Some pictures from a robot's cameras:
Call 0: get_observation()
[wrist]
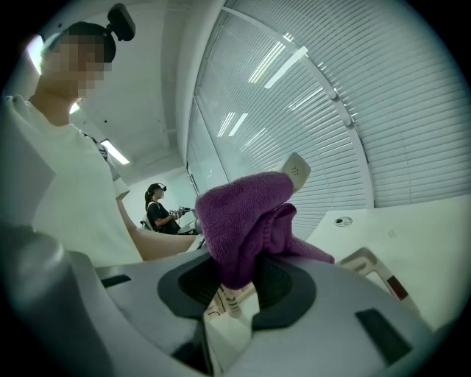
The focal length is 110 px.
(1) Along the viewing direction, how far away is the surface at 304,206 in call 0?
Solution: 56.2 centimetres
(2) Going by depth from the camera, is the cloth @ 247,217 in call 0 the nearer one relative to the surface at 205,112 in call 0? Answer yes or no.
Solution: yes
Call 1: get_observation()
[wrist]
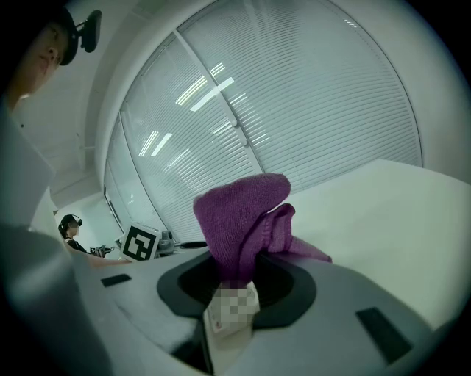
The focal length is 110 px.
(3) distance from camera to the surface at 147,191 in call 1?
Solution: 96.7 centimetres
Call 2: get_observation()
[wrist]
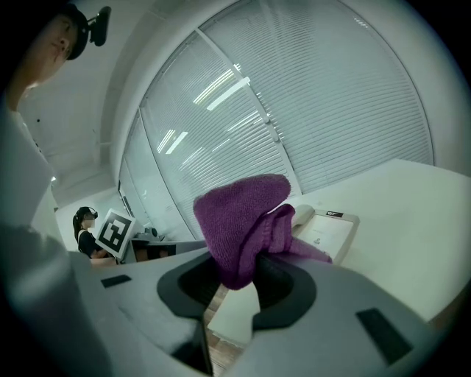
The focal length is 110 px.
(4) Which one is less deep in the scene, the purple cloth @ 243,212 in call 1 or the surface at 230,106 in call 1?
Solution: the purple cloth @ 243,212 in call 1
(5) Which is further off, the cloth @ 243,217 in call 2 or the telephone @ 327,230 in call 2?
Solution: the telephone
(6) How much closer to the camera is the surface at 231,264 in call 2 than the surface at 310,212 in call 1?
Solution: 25.8 centimetres
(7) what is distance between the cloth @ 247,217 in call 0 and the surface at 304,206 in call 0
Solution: 61.7 centimetres
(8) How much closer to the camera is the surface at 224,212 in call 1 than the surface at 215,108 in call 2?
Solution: 54.8 centimetres
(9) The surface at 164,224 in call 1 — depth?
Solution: 102.7 centimetres
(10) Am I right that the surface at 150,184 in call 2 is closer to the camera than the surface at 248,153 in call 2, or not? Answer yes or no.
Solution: no
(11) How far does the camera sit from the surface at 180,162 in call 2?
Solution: 88.2 centimetres
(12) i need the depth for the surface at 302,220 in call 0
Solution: 60.2 centimetres
